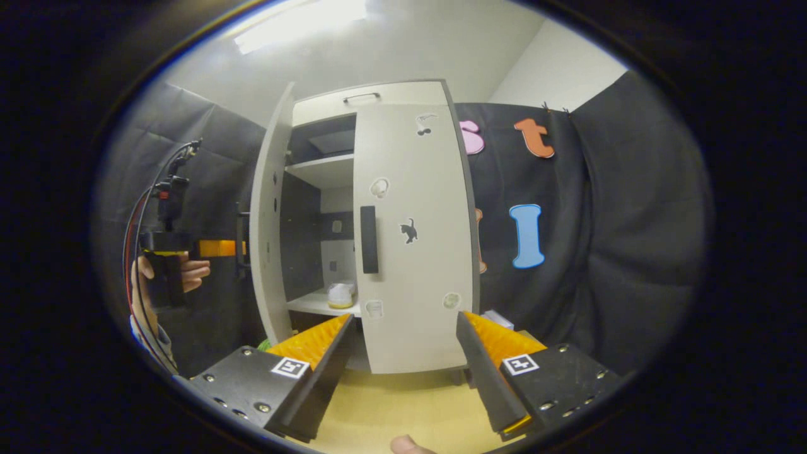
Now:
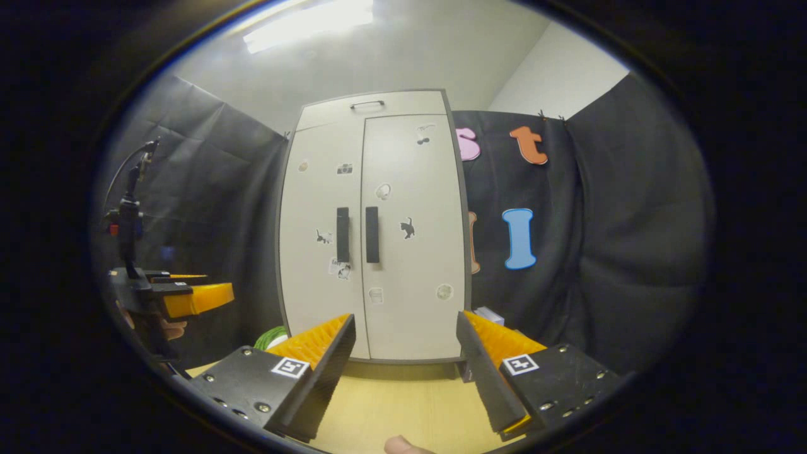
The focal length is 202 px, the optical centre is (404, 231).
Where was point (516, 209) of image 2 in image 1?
[523, 205]
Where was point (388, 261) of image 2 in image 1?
[388, 267]
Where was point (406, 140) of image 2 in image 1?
[405, 132]
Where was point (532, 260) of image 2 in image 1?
[540, 258]
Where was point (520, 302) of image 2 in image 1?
[527, 303]
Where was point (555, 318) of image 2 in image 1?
[562, 319]
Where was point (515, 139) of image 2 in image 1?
[520, 131]
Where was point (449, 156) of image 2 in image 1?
[452, 149]
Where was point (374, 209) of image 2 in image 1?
[371, 209]
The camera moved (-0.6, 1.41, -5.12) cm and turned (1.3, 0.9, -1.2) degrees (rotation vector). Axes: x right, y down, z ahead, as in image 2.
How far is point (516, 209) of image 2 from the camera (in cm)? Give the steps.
Same point in image 1: (523, 205)
Lens distortion: too large to triangulate
Depth by eye ≈ 90.0 cm
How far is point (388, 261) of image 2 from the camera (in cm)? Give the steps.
Same point in image 1: (388, 267)
Lens distortion: small
Without the rotation = (388, 267) rotated by (-1.3, -0.9, 1.2) degrees = (384, 271)
Disparity in y = 271 - 261 = 10 px
Pixels from centre = 271 - 231 = 40 px
Depth = (focal length × move down - pixels from centre × move ahead) / disparity = (202 × 1.41 - 40 × (-5.12)) / 10 = (284.82 - (-204.8)) / 10 = 489.62 / 10 = 49.0 cm
